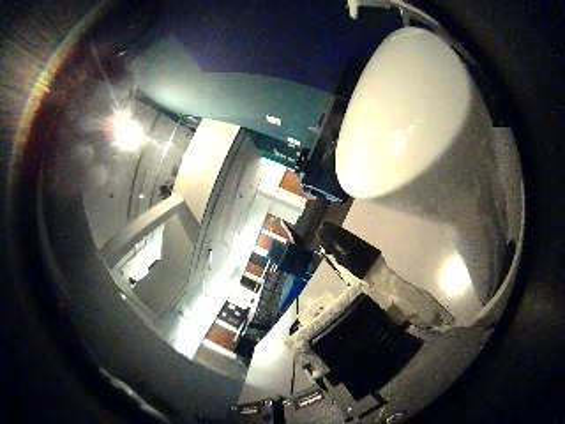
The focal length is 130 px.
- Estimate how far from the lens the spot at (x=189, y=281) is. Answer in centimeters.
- 356.1 cm
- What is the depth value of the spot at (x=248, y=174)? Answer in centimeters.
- 503.5 cm
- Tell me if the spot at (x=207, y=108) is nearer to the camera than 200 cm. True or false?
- false
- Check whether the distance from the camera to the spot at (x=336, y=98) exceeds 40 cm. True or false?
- true
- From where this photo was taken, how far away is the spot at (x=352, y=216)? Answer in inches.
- 21.9 in
